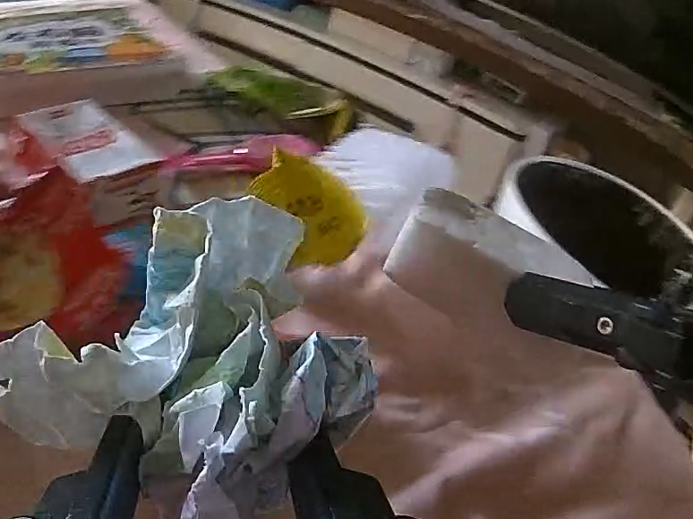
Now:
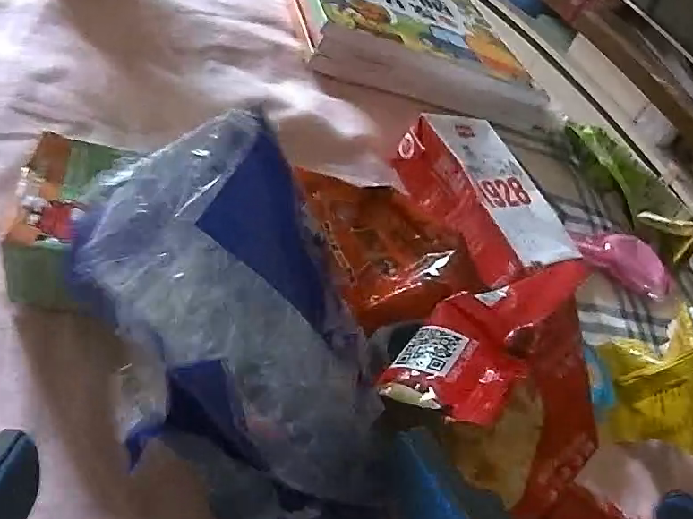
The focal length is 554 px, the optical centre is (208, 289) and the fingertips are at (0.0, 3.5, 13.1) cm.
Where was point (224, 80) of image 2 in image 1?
out of view
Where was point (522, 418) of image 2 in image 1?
[39, 268]
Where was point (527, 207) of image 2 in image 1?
[111, 145]
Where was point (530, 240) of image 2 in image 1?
[101, 165]
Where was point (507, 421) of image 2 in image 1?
[18, 272]
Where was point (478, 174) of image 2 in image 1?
[64, 138]
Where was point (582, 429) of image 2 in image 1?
[100, 264]
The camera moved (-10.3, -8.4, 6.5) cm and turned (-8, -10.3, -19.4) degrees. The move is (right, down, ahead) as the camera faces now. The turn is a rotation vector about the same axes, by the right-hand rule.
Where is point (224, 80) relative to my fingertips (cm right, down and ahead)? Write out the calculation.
In image 1: out of view, so can't triangulate
Depth: about 25.3 cm
Right of the camera: about 0.8 cm
Down from the camera: about -10.1 cm
Offset = (right, down, depth) - fingertips = (0.8, -10.1, 25.3) - (0.0, 3.5, 13.1) = (0.8, -13.6, 12.2) cm
Between the fingers? no
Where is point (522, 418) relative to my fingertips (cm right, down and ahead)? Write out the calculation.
In image 1: (39, 268)
Lens distortion: too large to triangulate
Depth: about 13.0 cm
Right of the camera: about 8.5 cm
Down from the camera: about 3.5 cm
Offset = (right, down, depth) - fingertips = (8.5, 3.5, 13.0) - (0.0, 3.5, 13.1) = (8.5, 0.0, -0.1) cm
Between the fingers? no
